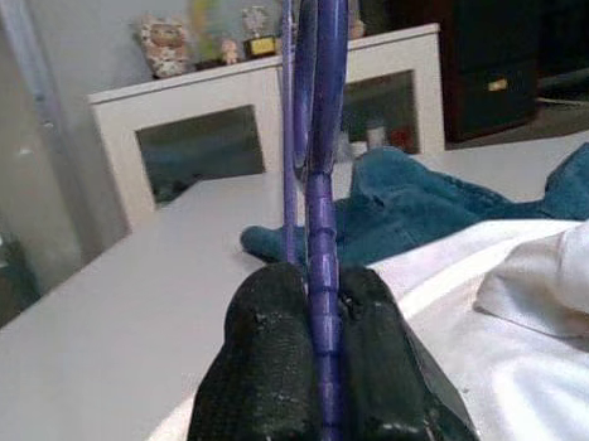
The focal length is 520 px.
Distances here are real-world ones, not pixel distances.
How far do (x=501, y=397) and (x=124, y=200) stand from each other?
90.0 cm

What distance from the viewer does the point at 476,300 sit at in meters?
0.24

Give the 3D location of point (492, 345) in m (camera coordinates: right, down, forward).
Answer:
(0.083, 0.053, 0.216)

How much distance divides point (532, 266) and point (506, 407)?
6.4 centimetres

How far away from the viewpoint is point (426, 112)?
3.840 ft

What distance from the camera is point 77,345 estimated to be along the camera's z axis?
406 mm

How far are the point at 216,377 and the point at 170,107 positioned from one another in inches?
38.53

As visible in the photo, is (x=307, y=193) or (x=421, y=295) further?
(x=421, y=295)

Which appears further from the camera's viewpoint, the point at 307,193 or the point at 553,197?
the point at 553,197

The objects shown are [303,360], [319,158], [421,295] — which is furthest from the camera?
[421,295]

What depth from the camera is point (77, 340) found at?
1.356 ft

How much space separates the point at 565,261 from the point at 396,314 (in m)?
0.16

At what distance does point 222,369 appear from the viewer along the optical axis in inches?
2.62

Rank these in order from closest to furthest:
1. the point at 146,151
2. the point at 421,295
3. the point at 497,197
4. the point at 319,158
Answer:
the point at 319,158 → the point at 421,295 → the point at 497,197 → the point at 146,151

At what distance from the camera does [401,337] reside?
0.07 m

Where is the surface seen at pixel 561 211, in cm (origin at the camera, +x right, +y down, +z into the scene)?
(17.9, -0.6, 35.5)

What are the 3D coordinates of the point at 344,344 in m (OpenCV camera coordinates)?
(0.007, 0.018, 0.073)

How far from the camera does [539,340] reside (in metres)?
0.21

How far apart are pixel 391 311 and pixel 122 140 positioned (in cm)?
97.1

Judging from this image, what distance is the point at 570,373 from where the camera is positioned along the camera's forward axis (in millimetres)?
193

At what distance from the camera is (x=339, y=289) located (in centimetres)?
8.3

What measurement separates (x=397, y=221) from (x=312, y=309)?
31.0 centimetres

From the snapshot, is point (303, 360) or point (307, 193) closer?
point (303, 360)
